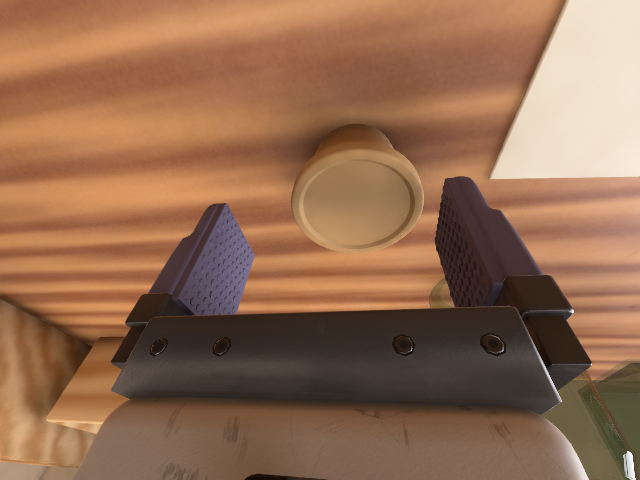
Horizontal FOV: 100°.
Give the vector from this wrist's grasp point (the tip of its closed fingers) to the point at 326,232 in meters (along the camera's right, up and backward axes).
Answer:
(-0.003, -0.004, -0.040)

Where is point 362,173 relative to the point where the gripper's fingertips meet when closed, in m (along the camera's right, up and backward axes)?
(0.015, 0.026, -0.008)

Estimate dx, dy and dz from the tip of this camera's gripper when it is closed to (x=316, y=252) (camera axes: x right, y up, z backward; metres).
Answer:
(-0.010, -0.021, -0.134)

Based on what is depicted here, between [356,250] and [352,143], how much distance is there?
0.233 ft

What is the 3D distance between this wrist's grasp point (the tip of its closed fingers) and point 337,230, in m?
0.038

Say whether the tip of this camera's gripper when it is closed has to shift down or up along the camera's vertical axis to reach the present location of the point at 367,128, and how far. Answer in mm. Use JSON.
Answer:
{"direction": "up", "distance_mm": 60}

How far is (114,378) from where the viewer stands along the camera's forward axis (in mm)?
397

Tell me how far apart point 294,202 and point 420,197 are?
68mm

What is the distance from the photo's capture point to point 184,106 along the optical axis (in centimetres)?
17.3

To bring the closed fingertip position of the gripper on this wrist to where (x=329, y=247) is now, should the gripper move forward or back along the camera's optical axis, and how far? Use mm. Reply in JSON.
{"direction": "forward", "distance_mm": 47}

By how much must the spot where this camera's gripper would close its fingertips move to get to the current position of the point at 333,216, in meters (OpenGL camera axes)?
(0.001, 0.006, -0.030)

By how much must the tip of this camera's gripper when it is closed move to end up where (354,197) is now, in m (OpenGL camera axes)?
(0.012, 0.015, -0.019)

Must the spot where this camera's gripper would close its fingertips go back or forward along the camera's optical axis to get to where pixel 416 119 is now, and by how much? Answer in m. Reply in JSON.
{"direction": "forward", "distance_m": 0.038}

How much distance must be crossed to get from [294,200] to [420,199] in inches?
2.69

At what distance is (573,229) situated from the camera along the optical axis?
22.3 cm

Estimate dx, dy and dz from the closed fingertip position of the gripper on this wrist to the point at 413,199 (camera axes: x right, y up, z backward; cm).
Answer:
(4.4, 1.4, -1.5)

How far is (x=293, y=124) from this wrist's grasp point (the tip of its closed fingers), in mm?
85

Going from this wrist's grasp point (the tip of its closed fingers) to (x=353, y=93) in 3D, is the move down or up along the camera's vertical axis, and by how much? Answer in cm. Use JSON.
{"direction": "up", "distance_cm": 7.9}

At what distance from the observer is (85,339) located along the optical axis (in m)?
0.471

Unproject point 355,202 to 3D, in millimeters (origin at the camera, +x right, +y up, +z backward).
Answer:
(20, 21, -152)
